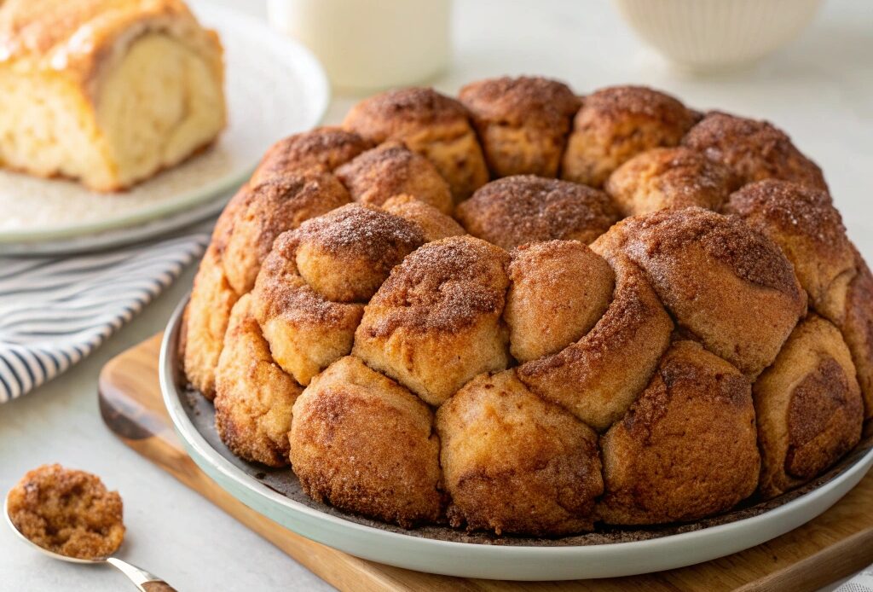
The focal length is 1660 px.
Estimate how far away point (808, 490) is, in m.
0.50
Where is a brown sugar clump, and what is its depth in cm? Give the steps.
Pixel: (67, 513)
Opposite edges: (12, 489), (123, 535)
Span in pixels = √((123 - 12)² + (535 - 489)²) = 120 px
Actual span ≈ 4.0 cm
Depth = focal length × actual span / span in pixels = 1660 × 4.0 / 120 = 55.3 cm
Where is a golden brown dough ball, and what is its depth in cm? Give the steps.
Pixel: (719, 281)
Opposite edges: (638, 217), (788, 337)
Span in pixels = √((788 - 638)² + (337 - 217)²) = 192 px
Actual span ≈ 5.7 cm
Depth = focal length × actual span / span in pixels = 1660 × 5.7 / 192 = 49.3 cm
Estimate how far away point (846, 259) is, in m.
0.53
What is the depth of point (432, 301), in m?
0.49
